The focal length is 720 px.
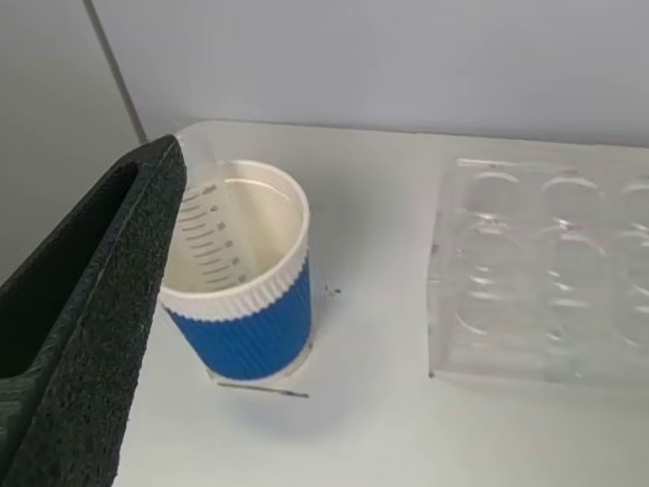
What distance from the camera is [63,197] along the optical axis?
0.675 meters

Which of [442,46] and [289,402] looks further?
[442,46]

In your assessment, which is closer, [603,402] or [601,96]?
[603,402]

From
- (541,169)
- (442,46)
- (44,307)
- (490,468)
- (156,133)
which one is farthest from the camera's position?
(156,133)

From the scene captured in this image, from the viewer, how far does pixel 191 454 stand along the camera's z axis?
14.37 inches

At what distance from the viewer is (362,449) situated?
0.353 metres

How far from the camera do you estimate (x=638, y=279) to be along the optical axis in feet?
1.218

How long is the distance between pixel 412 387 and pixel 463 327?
39 mm

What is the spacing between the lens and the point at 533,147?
0.466 m

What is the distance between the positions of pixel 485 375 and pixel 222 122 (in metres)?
0.273

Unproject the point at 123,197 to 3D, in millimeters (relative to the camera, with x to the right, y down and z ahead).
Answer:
(-29, -7, 108)

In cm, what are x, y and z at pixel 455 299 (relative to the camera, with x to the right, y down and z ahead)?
(6.8, 2.9, 37.1)

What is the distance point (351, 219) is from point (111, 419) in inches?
14.26

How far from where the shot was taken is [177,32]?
0.477m

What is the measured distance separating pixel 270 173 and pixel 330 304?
9.4 cm

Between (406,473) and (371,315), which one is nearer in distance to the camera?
(406,473)

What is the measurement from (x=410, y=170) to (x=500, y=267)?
0.129 m

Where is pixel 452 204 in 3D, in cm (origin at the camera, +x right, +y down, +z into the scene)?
(6.6, -2.0, 36.1)

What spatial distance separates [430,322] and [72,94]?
348mm

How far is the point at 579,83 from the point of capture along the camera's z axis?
17.08 inches

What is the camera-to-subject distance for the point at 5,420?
7.5cm

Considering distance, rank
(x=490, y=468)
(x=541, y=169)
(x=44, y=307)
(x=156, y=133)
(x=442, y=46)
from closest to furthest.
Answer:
(x=44, y=307), (x=490, y=468), (x=541, y=169), (x=442, y=46), (x=156, y=133)

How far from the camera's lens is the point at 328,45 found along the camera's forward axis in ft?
1.490
